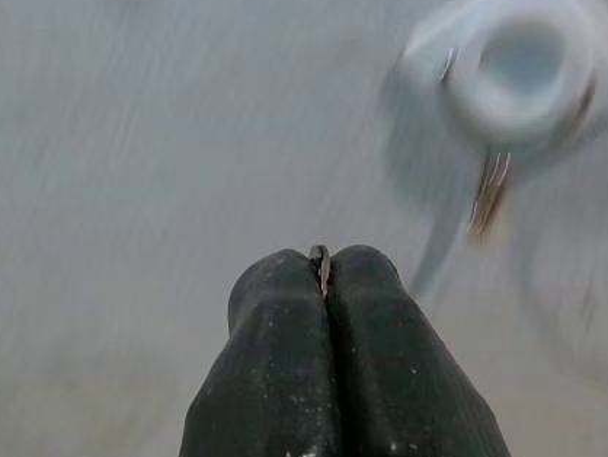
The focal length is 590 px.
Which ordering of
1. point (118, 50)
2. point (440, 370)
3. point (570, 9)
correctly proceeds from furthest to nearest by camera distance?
point (118, 50) → point (570, 9) → point (440, 370)

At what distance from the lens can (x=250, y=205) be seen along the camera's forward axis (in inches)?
6.86

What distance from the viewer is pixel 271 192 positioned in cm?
17.2

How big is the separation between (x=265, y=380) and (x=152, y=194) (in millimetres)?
129

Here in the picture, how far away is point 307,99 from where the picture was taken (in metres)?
0.166

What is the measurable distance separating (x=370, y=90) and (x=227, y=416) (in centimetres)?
11.8

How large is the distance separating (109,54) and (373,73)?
0.081m

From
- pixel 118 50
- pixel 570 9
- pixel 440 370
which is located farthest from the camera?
pixel 118 50

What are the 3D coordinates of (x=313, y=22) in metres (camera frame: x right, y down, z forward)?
(0.002, -0.056, 0.162)

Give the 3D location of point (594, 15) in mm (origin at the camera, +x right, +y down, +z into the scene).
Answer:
(67, -50, 144)

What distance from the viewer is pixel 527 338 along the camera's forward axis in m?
0.164

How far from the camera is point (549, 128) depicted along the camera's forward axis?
0.491 feet

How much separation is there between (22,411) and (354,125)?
156 millimetres

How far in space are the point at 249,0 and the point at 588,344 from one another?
131 mm

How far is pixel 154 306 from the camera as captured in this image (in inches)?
7.38

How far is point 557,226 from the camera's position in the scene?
0.156 meters

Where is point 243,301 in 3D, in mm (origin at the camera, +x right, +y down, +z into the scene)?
(-9, 11, 85)

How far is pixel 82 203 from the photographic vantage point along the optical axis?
0.618ft

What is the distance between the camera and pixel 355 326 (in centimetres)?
7.2

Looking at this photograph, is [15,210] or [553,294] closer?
[553,294]

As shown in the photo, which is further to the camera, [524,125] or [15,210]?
[15,210]

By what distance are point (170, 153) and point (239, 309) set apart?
10.4 cm

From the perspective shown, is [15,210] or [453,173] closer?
[453,173]
